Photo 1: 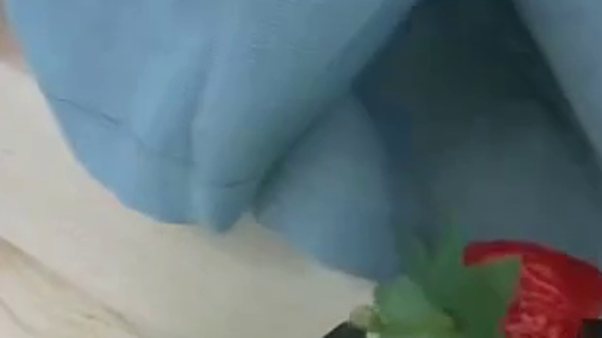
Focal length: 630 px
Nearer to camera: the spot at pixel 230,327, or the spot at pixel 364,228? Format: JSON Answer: {"estimate": "spot at pixel 364,228"}
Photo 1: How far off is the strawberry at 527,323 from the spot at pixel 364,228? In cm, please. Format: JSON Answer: {"estimate_cm": 3.6}
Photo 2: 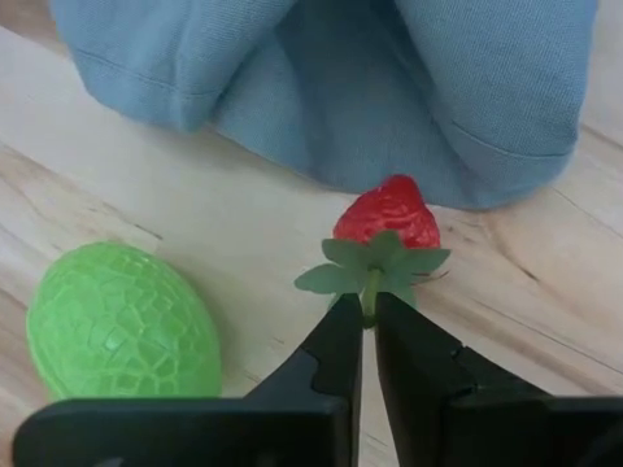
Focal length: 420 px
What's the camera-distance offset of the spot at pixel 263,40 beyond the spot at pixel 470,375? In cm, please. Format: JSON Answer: {"estimate_cm": 5.7}
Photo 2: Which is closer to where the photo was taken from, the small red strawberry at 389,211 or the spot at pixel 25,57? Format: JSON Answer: {"estimate": "small red strawberry at 389,211"}
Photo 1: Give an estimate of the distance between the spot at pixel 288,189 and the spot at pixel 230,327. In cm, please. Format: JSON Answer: {"estimate_cm": 5.3}
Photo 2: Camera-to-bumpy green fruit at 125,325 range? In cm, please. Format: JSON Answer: {"estimate_cm": 11.5}
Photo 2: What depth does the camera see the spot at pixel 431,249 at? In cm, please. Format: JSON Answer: {"estimate_cm": 12.0}
